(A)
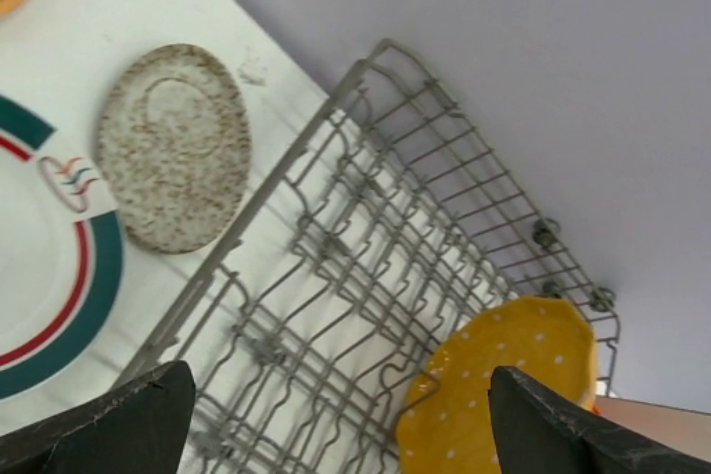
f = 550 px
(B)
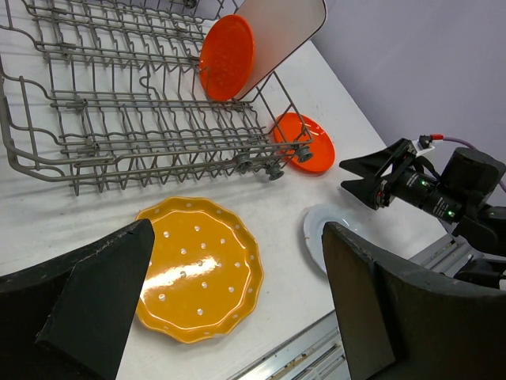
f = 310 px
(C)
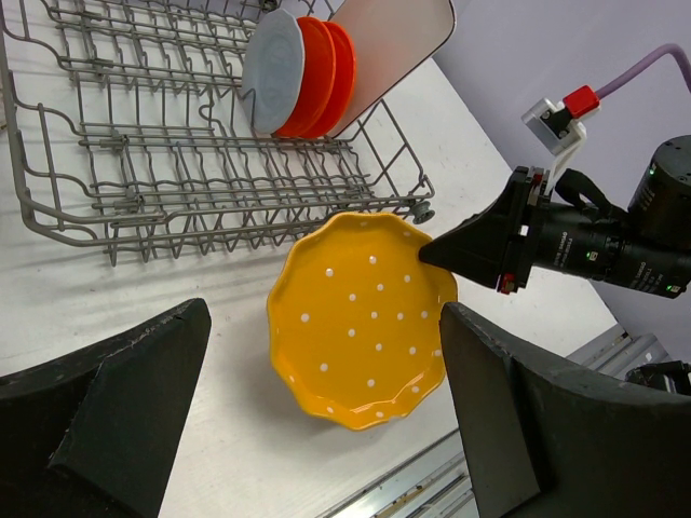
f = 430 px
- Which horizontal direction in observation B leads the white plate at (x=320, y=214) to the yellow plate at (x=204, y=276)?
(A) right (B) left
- B
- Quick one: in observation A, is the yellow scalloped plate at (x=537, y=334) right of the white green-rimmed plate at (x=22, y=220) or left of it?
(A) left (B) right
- B
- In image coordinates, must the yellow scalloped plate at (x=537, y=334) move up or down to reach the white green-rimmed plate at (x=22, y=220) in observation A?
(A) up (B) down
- A
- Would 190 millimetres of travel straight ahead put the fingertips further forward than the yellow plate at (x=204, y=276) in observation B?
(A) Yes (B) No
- A
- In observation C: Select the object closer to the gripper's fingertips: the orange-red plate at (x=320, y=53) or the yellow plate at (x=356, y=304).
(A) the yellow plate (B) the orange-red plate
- A
